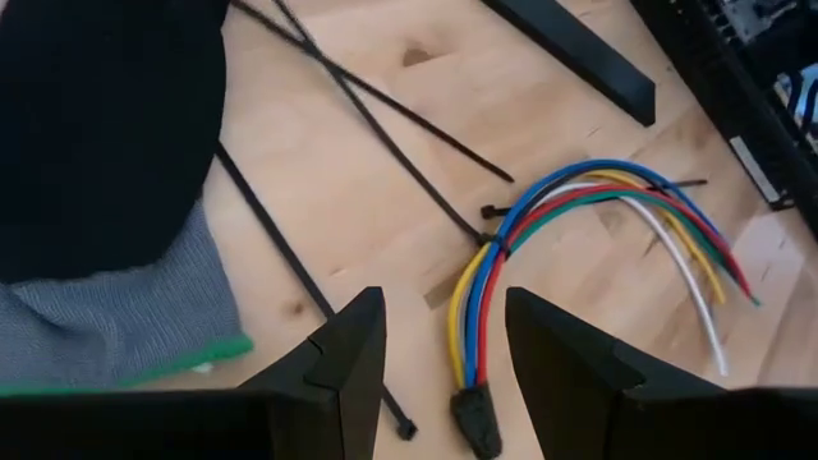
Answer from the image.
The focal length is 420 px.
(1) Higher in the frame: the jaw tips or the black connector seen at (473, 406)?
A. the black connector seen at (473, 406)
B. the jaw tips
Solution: B
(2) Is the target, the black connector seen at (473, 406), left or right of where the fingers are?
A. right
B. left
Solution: A
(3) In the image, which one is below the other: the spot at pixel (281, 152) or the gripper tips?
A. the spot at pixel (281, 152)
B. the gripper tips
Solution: B
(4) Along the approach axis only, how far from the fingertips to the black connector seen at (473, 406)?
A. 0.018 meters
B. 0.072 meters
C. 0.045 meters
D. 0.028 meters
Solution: B
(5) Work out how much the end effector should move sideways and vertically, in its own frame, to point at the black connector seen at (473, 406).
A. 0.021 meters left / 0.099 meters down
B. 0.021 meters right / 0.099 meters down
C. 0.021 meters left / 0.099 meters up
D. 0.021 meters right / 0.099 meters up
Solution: B
